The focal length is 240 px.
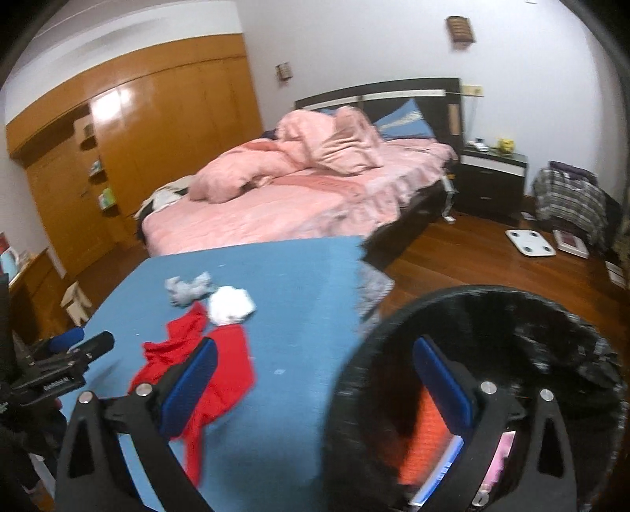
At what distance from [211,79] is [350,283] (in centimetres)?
360.0

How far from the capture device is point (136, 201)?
2308 millimetres

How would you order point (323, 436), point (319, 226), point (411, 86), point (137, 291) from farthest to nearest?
1. point (411, 86)
2. point (319, 226)
3. point (137, 291)
4. point (323, 436)

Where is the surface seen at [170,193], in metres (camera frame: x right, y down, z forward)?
(-1.009, -0.525, 1.409)

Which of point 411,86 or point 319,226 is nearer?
point 319,226

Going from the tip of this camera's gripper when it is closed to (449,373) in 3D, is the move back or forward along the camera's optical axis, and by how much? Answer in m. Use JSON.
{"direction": "back", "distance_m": 0.057}

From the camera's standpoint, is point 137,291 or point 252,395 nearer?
point 252,395

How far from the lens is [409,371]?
0.238 metres

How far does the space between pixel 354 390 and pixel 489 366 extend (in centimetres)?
23.0

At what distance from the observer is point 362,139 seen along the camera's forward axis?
1002mm

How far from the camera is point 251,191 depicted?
3.505ft

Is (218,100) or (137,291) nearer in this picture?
(137,291)

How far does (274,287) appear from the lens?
0.356 m

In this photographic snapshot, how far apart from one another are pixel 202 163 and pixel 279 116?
122.6cm

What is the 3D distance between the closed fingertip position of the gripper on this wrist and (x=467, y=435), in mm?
93

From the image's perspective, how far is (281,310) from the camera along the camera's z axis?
1.019ft

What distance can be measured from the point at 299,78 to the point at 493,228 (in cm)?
261.5

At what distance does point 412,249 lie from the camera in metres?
1.257

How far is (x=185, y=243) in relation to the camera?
692 mm

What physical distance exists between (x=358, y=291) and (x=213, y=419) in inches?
9.42

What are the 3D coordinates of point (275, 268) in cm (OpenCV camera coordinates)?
(-6.6, -0.1, 39.7)

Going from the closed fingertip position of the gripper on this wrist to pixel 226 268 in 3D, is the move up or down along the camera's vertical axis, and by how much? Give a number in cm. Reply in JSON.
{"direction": "up", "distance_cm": 3.7}

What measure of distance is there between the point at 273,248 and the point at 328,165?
2.274 feet

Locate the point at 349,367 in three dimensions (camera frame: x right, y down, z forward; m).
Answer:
(0.029, 0.086, 0.198)

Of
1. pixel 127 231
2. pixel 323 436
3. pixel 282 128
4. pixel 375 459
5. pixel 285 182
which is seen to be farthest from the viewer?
pixel 127 231

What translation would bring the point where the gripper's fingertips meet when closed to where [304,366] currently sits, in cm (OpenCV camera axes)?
(-1.2, 6.3, 10.6)

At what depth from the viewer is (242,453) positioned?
16.0 cm
